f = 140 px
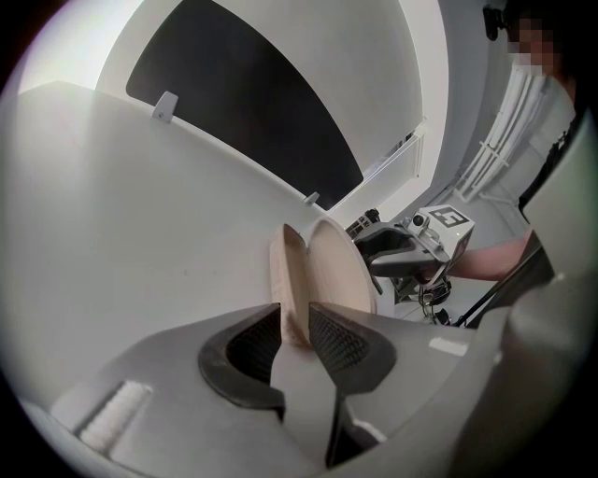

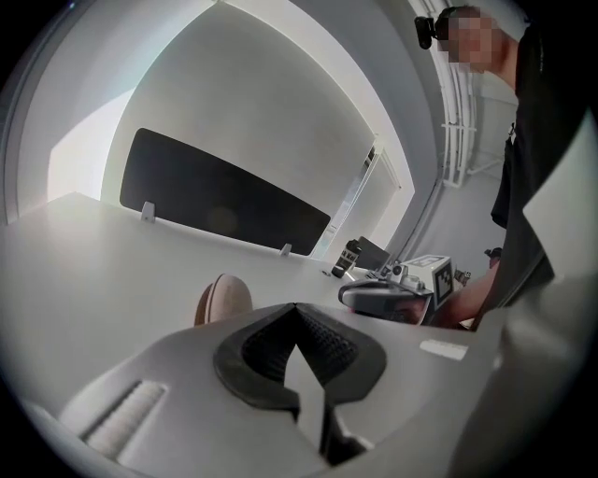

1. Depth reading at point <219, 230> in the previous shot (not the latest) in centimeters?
15.3
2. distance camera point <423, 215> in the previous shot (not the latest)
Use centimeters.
17.3
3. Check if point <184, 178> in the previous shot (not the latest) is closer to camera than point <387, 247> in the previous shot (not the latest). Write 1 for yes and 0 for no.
1
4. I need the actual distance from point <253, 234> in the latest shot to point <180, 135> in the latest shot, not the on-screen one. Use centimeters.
48.2
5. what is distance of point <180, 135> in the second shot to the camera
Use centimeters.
36.6
